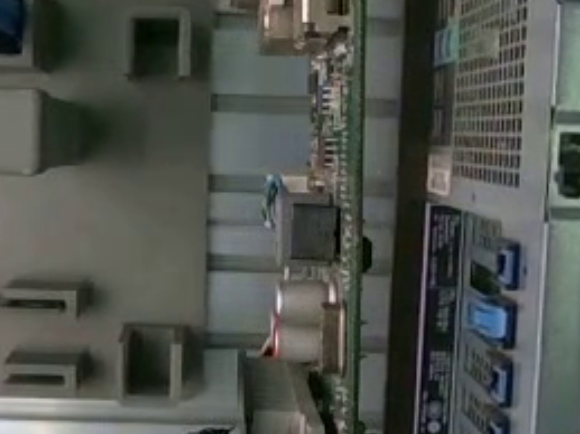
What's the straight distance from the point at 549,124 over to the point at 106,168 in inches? 8.9
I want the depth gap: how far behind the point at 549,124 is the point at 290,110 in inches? 6.3
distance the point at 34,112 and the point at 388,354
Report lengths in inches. 8.8
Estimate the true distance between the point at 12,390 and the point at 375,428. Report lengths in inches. 7.2
